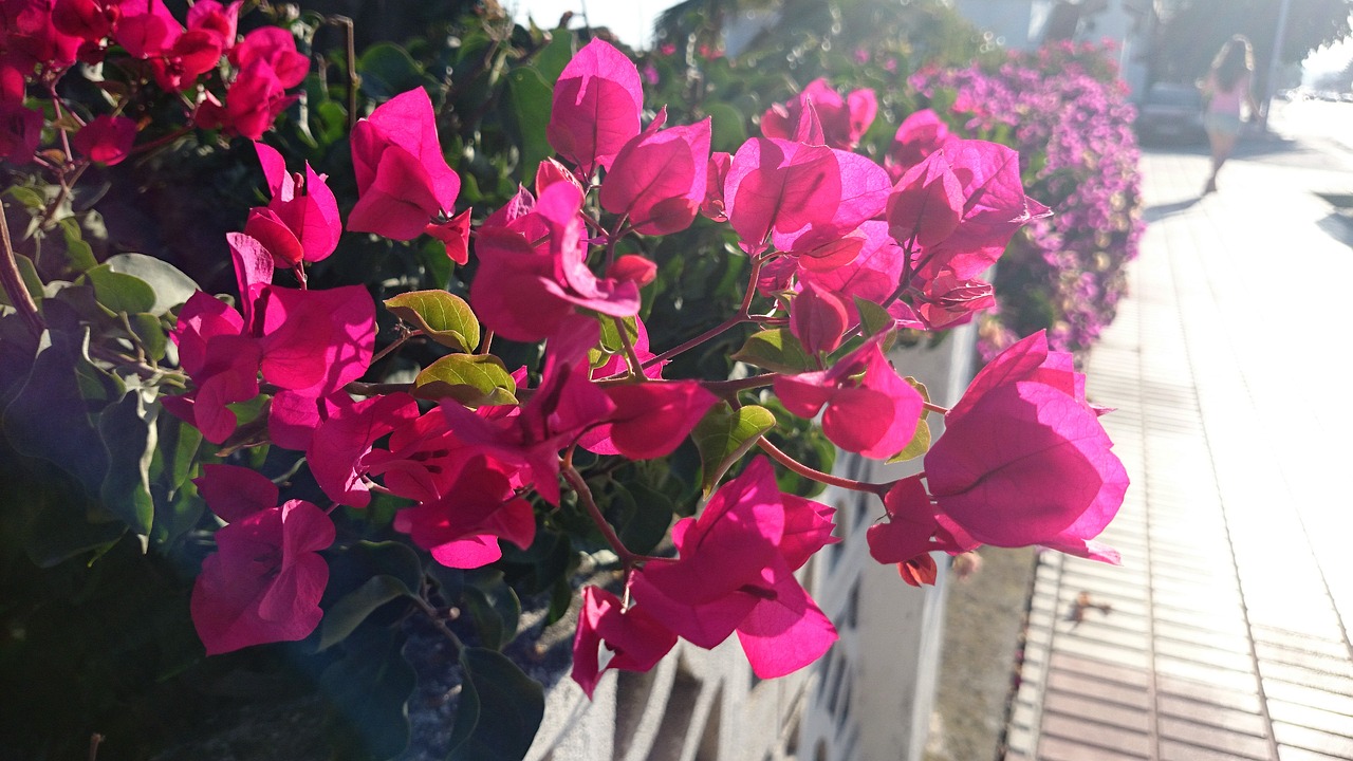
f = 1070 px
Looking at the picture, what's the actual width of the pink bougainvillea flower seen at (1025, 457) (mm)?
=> 44 millimeters
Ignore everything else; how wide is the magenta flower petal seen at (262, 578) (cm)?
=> 3.3 centimeters
